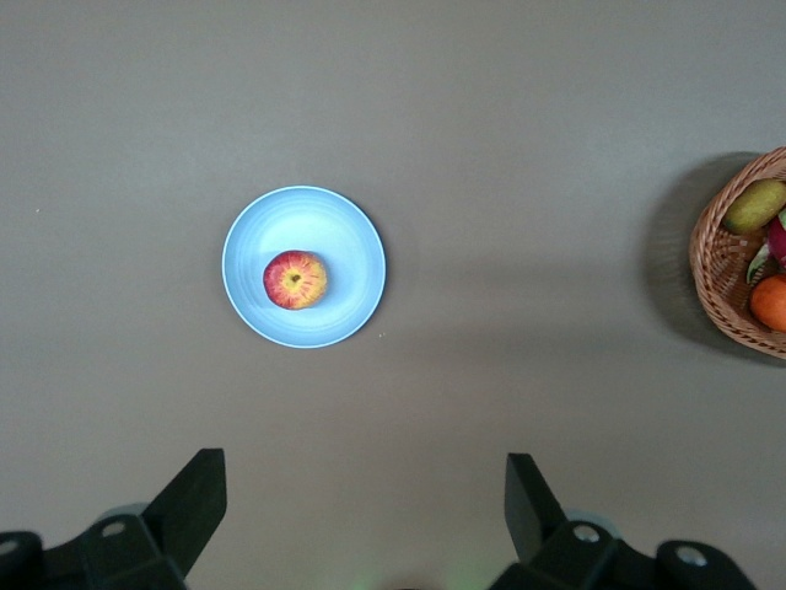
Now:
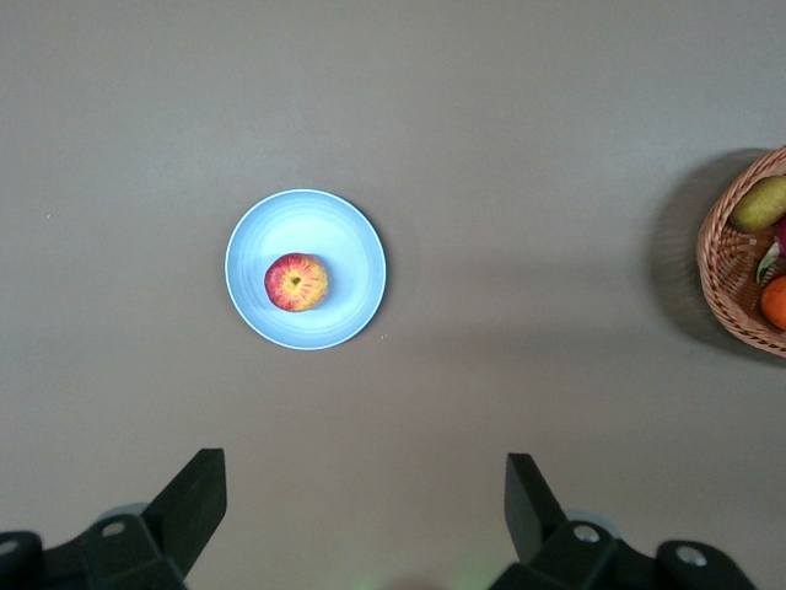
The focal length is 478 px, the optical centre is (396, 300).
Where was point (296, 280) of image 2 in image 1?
[296, 278]
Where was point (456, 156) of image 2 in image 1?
[456, 155]
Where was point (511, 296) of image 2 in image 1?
[509, 295]
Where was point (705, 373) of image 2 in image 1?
[696, 371]
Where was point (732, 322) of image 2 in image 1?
[724, 321]
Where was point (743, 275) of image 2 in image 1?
[734, 276]
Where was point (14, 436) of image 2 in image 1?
out of view
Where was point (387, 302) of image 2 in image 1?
[386, 301]
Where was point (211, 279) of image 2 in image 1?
[207, 276]
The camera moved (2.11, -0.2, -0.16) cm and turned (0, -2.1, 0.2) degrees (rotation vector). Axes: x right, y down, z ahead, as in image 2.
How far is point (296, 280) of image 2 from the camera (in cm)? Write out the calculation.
Same point in image 1: (296, 278)
Lens distortion: small
With the camera's turn undone = (296, 278) rotated by (0, 2.1, -0.2) degrees = (314, 278)
Parallax in x = 314 − 296 = 18 px
Pixels from centre = 314 − 396 = -82 px
Depth = (focal length × move right − pixels from centre × move ahead) ÷ parallax = (478 × 2.11 − (-82) × (-0.16)) ÷ 18 = (1008.58 − 13.12) ÷ 18 = 995.46 ÷ 18 = 55.3 cm
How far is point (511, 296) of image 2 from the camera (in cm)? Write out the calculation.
Same point in image 1: (509, 295)
Lens distortion: small
With the camera's turn undone = (509, 295) rotated by (0, 2.1, -0.2) degrees = (528, 295)
Parallax in x = 528 − 511 = 17 px
Pixels from centre = 528 − 396 = 132 px
Depth = (focal length × move right − pixels from centre × move ahead) ÷ parallax = (478 × 2.11 − 132 × (-0.16)) ÷ 17 = (1008.58 − (-21.12)) ÷ 17 = 1029.7 ÷ 17 = 60.6 cm
